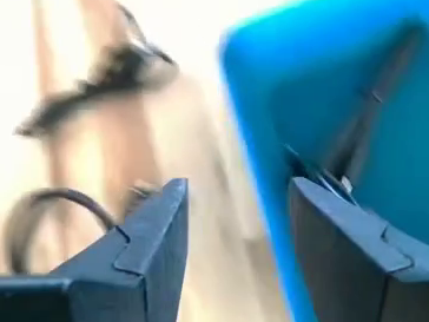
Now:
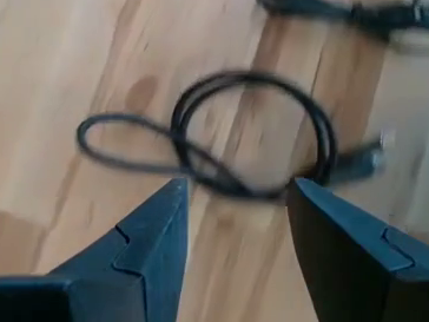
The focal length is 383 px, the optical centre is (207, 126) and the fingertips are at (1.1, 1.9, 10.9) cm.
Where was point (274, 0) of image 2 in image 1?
[35, 123]
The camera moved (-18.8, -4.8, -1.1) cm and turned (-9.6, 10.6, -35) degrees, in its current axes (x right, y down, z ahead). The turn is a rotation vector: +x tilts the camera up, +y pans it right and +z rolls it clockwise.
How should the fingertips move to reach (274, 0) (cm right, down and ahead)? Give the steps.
In image 1: (35, 123)
Lens distortion: small
With the camera's turn undone = (35, 123) rotated by (9.6, -10.6, 35) degrees = (-4, -79)
Disparity in x = -4 - 274 = -278 px
Pixels from centre = -4 - 207 = -211 px
Depth = (focal length · move right - pixels from centre · move ahead) / disparity = (383 · (-18.8) - (-211) · (-1.1)) / (-278) = (-7200.4 - 232.1) / (-278) = -7432.5 / (-278) = 26.7 cm
Right of the camera = (x - centre x) · depth / focal length = (274 - 207) · 26.7 / 383 = 4.7 cm
Down from the camera = (y - centre y) · depth / focal length = (0 - 126) · 26.7 / 383 = -8.8 cm
Offset = (right, down, depth) - fingertips = (4.7, -8.8, 26.7) - (1.1, 1.9, 10.9) = (3.6, -10.7, 15.8) cm
Is that point where the fingertips would close? no
